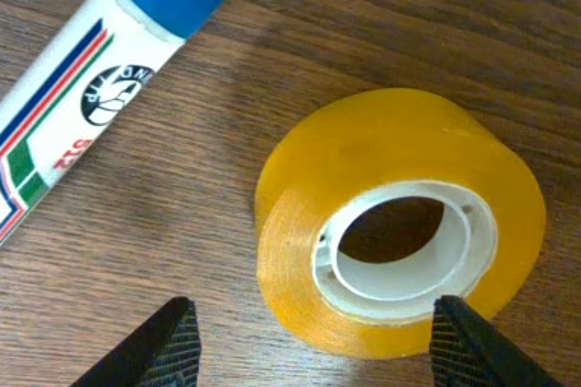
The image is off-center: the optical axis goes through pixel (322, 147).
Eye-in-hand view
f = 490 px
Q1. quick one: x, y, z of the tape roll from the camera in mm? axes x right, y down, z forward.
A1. 12, 0, 85

